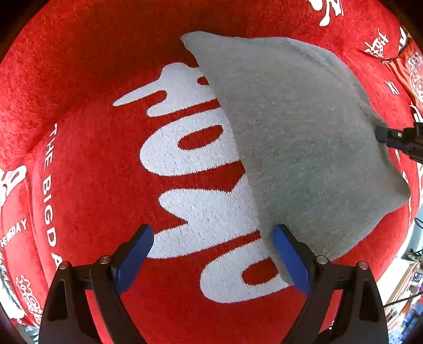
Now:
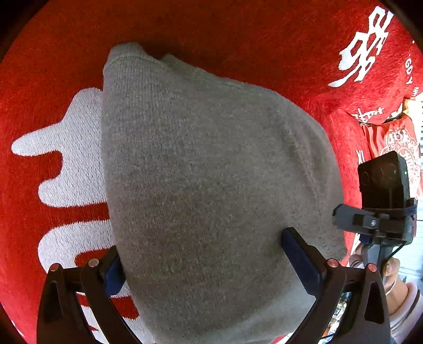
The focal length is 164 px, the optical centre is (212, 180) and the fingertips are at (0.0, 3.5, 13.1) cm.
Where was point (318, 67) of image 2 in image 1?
[302, 14]
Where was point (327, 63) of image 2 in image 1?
[304, 8]
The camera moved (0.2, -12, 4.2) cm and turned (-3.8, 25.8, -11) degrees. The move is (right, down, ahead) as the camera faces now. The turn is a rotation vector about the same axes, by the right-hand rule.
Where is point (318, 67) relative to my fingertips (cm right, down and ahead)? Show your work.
In image 1: (302, 14)
Lens distortion: too large to triangulate
Estimated depth ≈ 12.9 cm
Right of the camera ≈ 12.7 cm
Down from the camera ≈ -13.5 cm
Offset = (right, down, depth) − fingertips = (12.7, -13.5, 12.9) − (0.0, 3.5, 13.1) = (12.7, -17.0, -0.2) cm
Between the fingers? no
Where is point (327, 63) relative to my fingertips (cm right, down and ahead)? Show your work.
In image 1: (304, 8)
Lens distortion: too large to triangulate
Estimated depth ≈ 11.5 cm
Right of the camera ≈ 13.3 cm
Down from the camera ≈ -13.5 cm
Offset = (right, down, depth) − fingertips = (13.3, -13.5, 11.5) − (0.0, 3.5, 13.1) = (13.3, -17.0, -1.6) cm
Between the fingers? no
